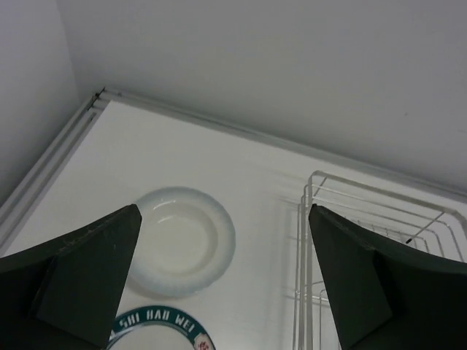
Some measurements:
| the blue-rim plate at 157,329 separation from fingertips | 0.318 m |
| lateral correction for the rack at 306,241 | right |
| fingertips to the rack at 306,241 along approach axis | 0.160 m |
